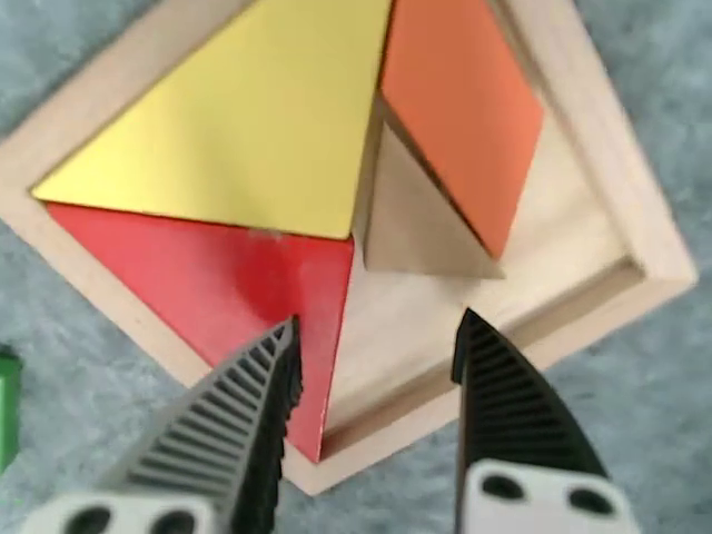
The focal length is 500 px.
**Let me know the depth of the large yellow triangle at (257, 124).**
10.0 cm

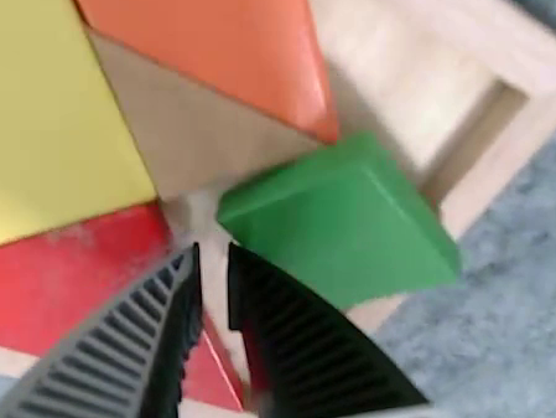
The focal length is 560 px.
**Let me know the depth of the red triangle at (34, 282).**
11.6 cm

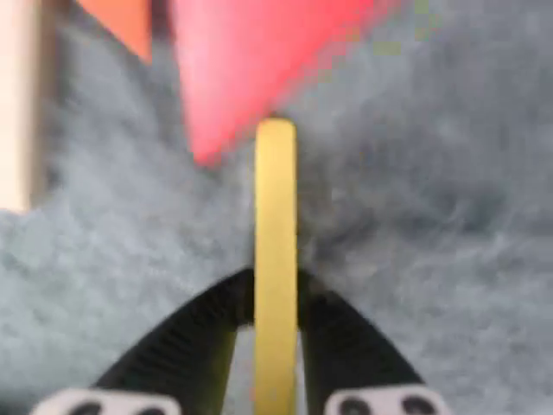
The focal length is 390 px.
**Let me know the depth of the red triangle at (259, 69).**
8.2 cm

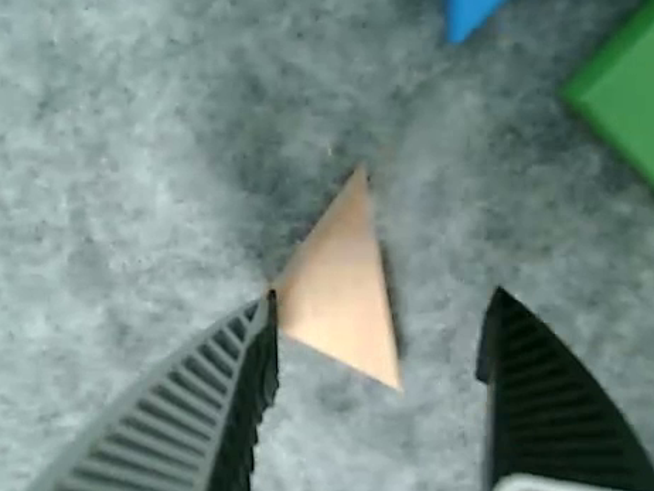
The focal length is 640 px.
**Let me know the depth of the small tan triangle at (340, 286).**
12.5 cm

